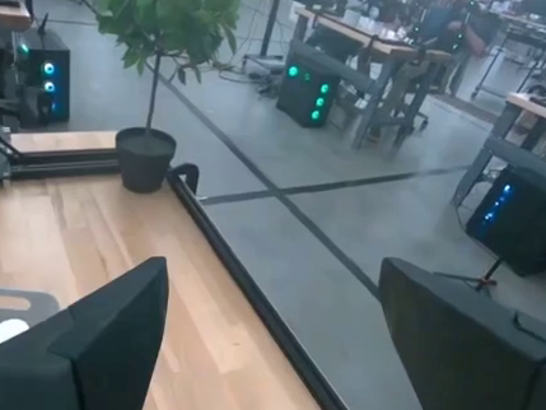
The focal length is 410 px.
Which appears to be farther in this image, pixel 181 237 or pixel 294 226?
pixel 294 226

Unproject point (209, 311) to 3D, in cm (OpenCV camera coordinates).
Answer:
(-9.8, 16.2, 62.1)

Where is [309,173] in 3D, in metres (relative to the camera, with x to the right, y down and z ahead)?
(0.262, -0.229, 3.095)

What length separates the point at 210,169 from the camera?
275.4 cm

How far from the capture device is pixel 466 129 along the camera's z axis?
194.31 inches

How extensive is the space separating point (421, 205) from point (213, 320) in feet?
9.081

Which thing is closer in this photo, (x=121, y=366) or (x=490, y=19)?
(x=121, y=366)

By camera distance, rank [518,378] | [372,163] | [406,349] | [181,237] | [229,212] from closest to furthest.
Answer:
[518,378] < [406,349] < [181,237] < [229,212] < [372,163]

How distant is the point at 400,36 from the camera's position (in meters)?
3.782

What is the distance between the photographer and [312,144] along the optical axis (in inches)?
140.42

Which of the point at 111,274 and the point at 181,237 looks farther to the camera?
the point at 181,237

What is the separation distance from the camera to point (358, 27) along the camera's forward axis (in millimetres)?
3669

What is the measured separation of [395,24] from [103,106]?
268.2cm

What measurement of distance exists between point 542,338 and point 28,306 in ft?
1.796

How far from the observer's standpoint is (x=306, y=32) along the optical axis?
417.6 cm

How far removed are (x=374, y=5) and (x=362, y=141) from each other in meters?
1.278

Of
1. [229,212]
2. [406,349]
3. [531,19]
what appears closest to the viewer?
[406,349]

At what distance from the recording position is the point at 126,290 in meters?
0.081

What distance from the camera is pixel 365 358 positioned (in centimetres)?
177.3

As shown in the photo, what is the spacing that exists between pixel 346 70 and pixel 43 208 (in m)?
3.417

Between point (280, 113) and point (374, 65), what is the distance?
0.930 meters

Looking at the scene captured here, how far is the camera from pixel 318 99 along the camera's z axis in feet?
12.568

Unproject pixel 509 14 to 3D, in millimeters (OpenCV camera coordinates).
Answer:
(2213, -1790, 4134)
